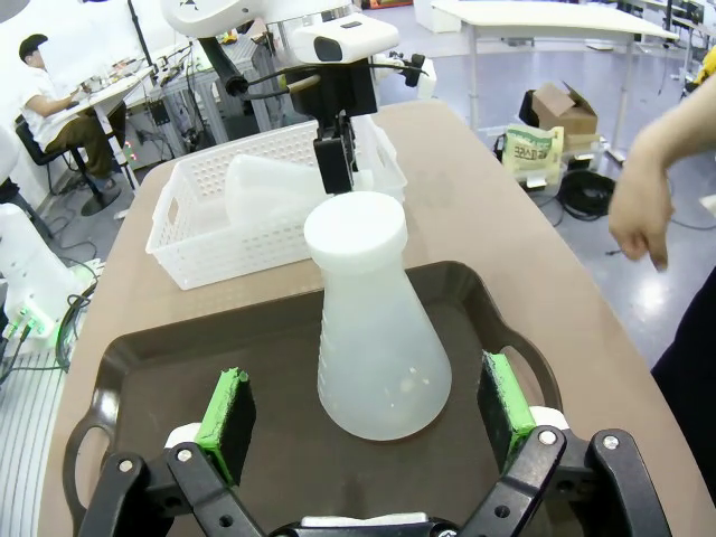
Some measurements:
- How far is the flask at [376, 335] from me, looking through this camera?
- 218 millimeters
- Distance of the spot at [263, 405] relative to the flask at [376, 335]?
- 160 millimeters
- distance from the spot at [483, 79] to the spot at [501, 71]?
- 326 millimeters
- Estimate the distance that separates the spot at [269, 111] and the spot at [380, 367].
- 2563 millimeters
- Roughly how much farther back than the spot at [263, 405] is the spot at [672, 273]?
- 1092 millimeters
